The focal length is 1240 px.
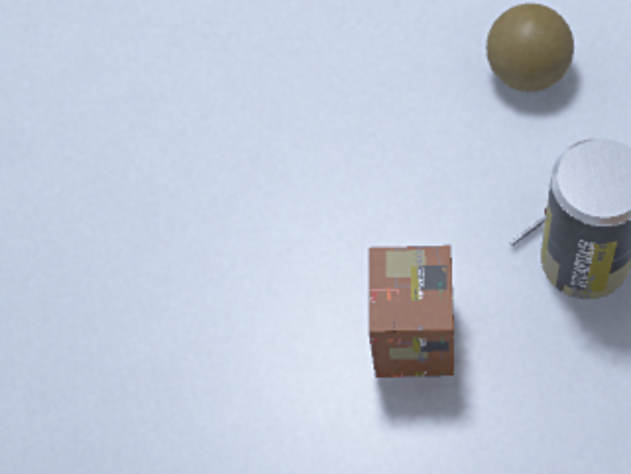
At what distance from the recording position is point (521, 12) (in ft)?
3.055

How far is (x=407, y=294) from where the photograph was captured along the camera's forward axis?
816 millimetres

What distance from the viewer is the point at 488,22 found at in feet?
3.318

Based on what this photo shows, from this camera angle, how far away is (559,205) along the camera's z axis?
79.7 cm

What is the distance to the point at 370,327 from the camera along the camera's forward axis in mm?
808

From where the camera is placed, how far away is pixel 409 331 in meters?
0.805

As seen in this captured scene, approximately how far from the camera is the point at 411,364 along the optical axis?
0.855 meters
